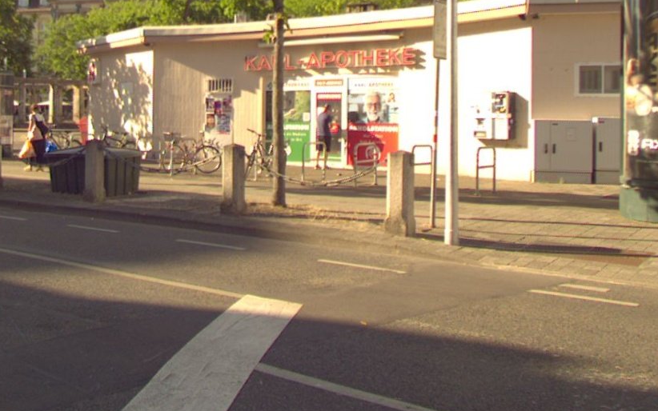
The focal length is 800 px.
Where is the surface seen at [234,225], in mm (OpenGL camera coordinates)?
(-1268, -277, -10772)

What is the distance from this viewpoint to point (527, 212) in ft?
40.3

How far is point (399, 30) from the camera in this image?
20.6 metres

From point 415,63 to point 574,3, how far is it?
417cm

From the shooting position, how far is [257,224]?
1060 cm

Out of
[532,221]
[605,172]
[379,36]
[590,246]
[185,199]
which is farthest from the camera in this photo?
[379,36]

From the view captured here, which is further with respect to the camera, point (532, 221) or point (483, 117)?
point (483, 117)

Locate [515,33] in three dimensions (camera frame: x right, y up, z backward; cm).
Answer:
(405, 374, -1855)

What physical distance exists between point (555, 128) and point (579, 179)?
43.8 inches

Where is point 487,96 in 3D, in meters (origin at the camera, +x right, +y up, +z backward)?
(3.48, 2.42, -18.79)

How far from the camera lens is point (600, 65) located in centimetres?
1846

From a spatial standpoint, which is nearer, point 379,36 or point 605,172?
point 605,172

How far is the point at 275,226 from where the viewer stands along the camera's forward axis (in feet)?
34.5

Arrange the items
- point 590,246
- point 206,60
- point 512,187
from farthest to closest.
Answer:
point 206,60 > point 512,187 > point 590,246

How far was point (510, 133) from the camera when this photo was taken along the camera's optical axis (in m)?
18.8

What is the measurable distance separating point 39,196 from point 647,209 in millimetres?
9233

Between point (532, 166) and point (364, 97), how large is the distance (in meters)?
4.91

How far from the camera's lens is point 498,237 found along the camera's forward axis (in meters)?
10.3

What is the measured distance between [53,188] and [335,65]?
9881 mm

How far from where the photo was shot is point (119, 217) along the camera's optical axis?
37.8ft

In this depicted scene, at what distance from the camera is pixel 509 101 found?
61.2ft

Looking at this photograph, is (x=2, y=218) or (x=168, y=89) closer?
(x=2, y=218)

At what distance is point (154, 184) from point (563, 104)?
29.5 ft
